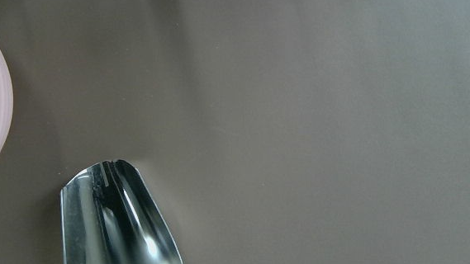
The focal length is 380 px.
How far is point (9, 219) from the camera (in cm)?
35.1
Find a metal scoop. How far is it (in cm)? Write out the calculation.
Location: (119, 247)
Edges: (62, 241), (170, 234)
Apparent span = sqrt((170 - 62)**2 + (241 - 234)**2) = 108 px
Physical span ~ 9.2 cm
Depth = focal length * physical span / apparent span = 380 * 9.2 / 108 = 32.4 cm
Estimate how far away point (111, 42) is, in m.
0.348
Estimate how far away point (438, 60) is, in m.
0.345
